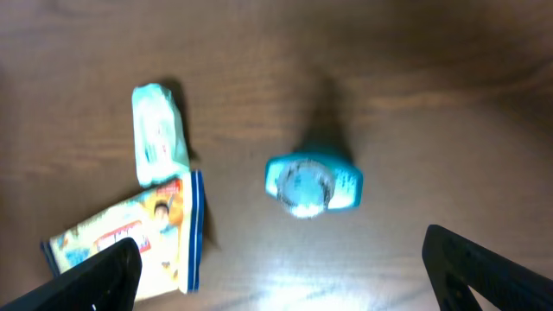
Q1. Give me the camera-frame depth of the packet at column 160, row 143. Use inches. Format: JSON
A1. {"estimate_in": 12.8}

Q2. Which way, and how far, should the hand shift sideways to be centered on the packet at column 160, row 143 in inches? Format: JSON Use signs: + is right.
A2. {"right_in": -5.3}

